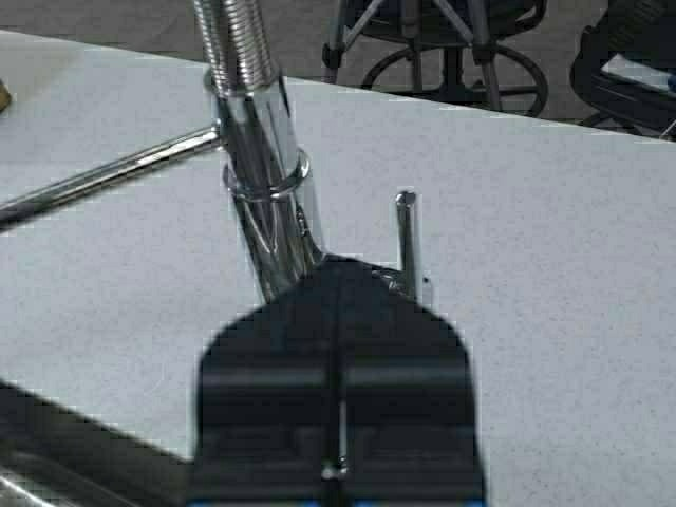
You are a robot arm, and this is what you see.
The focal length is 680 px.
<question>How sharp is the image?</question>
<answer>Somewhat soft and low resolution</answer>
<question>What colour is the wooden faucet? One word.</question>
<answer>Metallic</answer>
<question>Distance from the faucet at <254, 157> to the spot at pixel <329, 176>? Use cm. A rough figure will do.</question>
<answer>roughly 41 cm</answer>
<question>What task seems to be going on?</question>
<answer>The gripper seems to be reaching for the faucet's handle.</answer>
